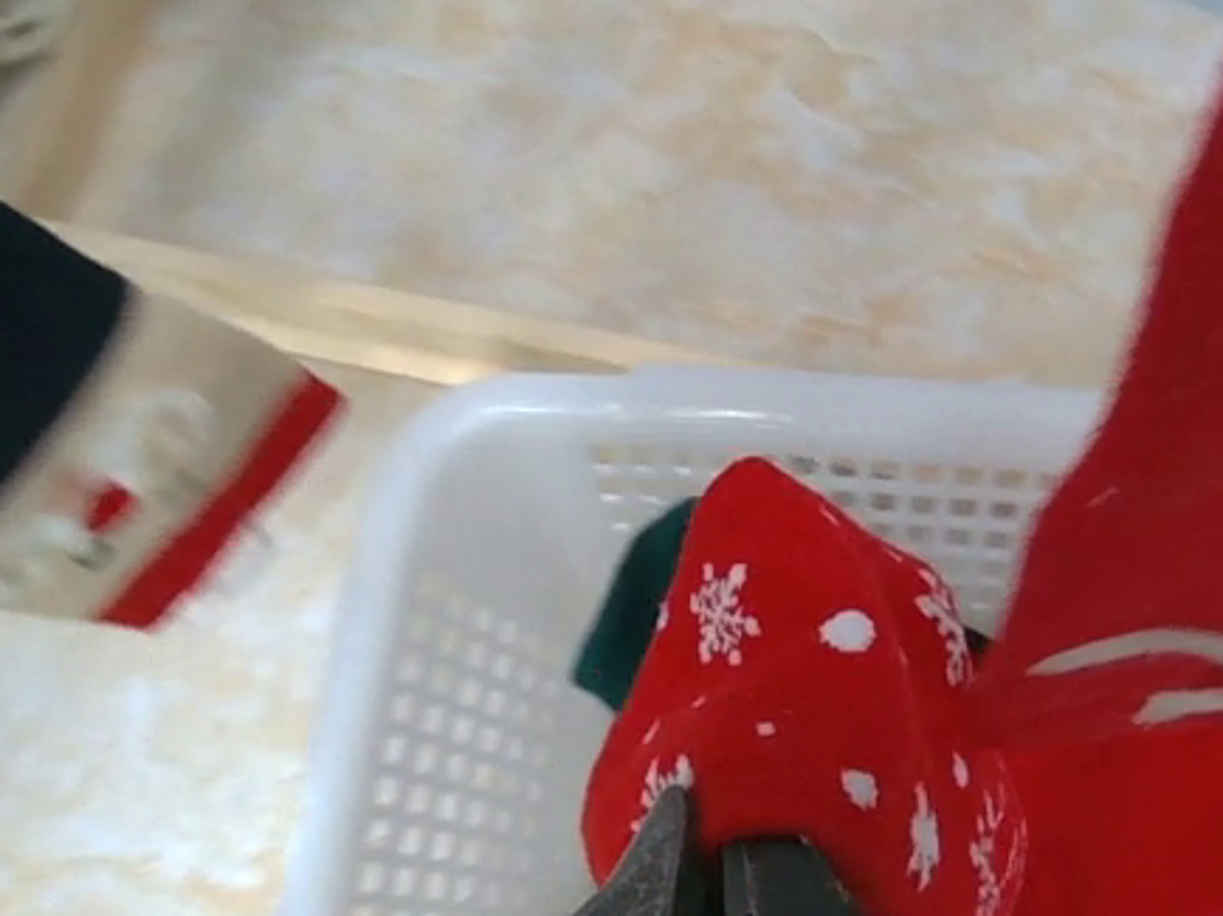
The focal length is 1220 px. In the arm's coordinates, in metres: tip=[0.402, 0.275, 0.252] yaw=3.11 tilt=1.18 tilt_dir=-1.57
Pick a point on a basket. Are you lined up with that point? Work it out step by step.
Basket: pixel (531, 474)
Going straight down, the gripper lands at: (726, 807)
Gap right in the picture ≈ -0.066 m
Gap up in the picture ≈ 0.112 m
Picture right, in the arm's axes = (cos(yaw), sin(yaw)) = (cos(3.11), sin(3.11)) = (-1.000, 0.032)
Picture up, in the arm's axes = (-sin(yaw), cos(yaw)) = (-0.032, -1.000)
Move = gap right · picture right + gap up · picture up = -0.066 · (-1.000, 0.032) + 0.112 · (-0.032, -1.000) = (0.062, -0.114) m
New position = tip + move = (0.402, 0.275) + (0.062, -0.114) = (0.464, 0.161) m
Length of the move = √(0.062² + (-0.114)²) = 0.130 m
Lined up (within 0.02 m)? 0.130 ≥ 0.02, so no
